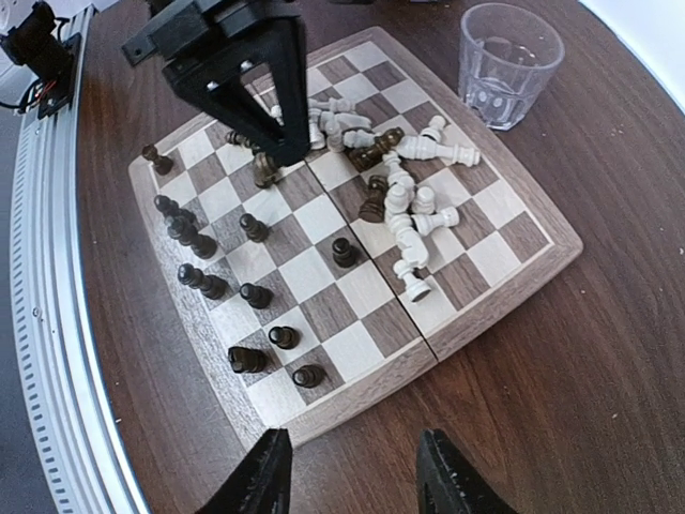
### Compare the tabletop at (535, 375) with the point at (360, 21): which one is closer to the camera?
the tabletop at (535, 375)

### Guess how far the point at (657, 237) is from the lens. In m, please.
0.25 m

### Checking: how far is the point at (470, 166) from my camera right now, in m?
0.26 m

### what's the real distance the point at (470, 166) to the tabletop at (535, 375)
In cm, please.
17 cm

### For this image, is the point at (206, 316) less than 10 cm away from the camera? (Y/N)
N

